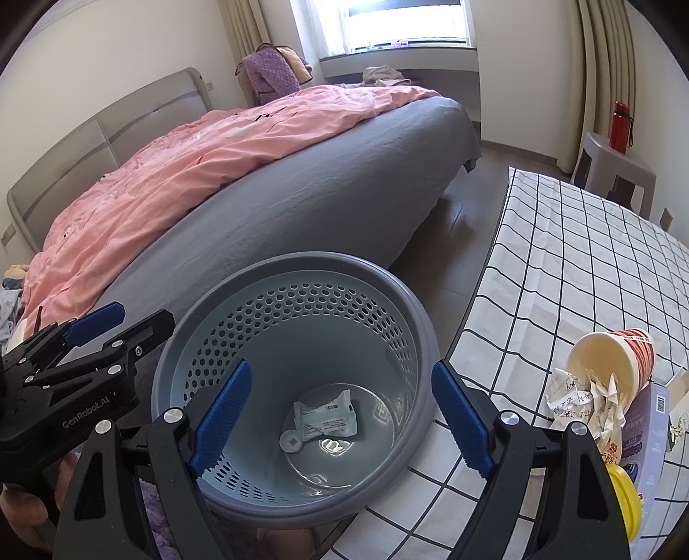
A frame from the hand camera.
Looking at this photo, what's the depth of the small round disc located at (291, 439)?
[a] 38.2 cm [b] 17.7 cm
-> [a]
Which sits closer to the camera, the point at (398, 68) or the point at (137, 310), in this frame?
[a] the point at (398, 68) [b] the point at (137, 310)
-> [b]
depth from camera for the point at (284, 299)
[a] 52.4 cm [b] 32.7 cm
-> [b]
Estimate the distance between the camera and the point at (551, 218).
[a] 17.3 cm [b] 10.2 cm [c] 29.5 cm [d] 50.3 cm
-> [c]
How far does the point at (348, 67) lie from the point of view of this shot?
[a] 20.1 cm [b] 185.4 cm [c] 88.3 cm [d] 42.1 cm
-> [b]
